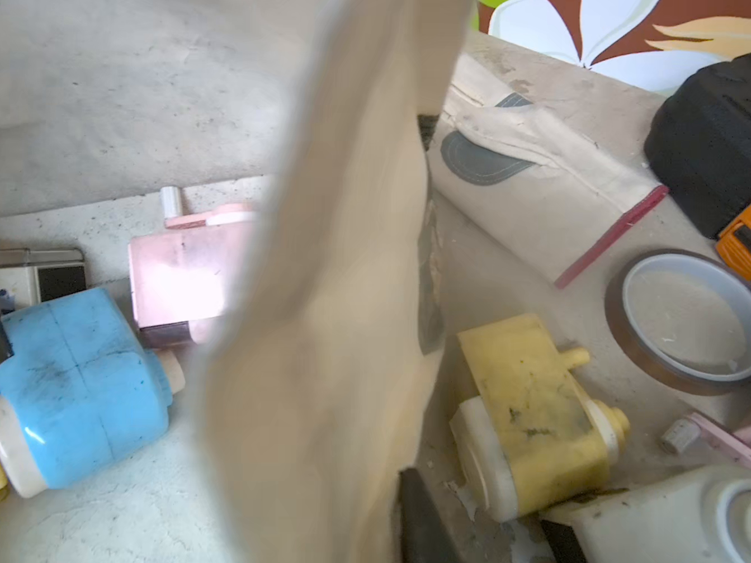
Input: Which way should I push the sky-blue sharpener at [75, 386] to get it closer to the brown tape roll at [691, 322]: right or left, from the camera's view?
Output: Right.
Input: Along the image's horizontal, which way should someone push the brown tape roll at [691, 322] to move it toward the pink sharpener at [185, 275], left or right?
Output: Left.
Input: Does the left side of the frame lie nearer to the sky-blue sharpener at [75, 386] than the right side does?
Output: Yes.
